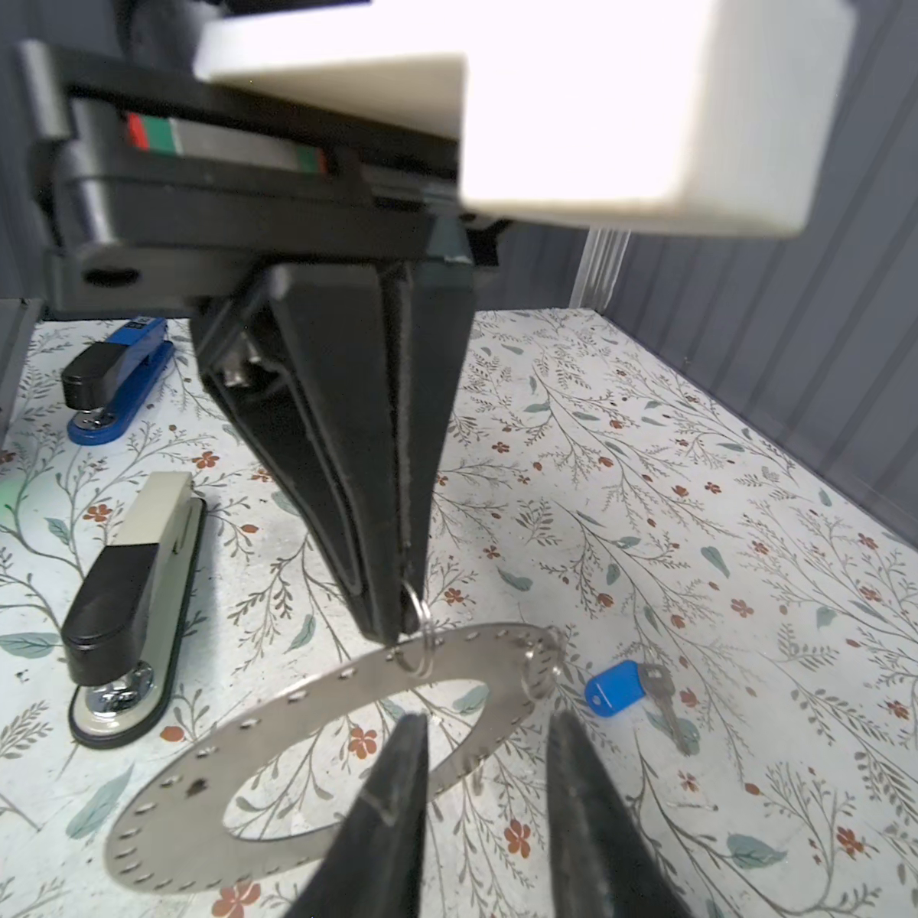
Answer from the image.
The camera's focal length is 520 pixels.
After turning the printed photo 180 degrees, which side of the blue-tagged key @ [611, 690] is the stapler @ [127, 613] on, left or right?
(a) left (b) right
b
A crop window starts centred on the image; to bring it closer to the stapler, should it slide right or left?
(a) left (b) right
a
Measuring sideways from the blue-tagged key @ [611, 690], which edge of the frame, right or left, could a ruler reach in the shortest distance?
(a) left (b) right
b
